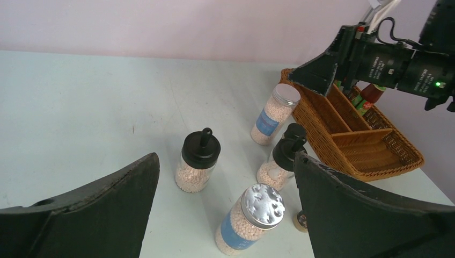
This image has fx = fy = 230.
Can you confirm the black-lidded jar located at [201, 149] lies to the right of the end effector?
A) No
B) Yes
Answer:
A) No
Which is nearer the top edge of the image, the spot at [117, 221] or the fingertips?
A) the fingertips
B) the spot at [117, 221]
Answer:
A) the fingertips
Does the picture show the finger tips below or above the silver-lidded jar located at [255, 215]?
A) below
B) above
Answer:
B) above
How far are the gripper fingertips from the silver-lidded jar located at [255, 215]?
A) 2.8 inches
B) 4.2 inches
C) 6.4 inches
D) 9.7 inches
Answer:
C) 6.4 inches
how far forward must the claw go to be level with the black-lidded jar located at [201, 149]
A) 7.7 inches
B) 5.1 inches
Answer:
B) 5.1 inches
